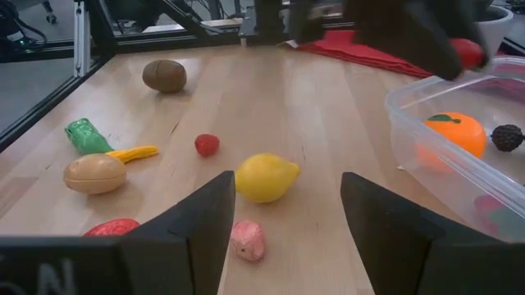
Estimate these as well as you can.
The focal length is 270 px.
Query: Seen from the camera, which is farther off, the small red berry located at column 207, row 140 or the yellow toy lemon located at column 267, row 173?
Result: the small red berry
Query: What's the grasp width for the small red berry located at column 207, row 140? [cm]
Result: 2.5 cm
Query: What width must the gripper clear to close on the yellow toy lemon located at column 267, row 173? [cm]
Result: 4.4 cm
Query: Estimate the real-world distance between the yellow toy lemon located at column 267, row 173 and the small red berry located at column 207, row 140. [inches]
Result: 4.1 in
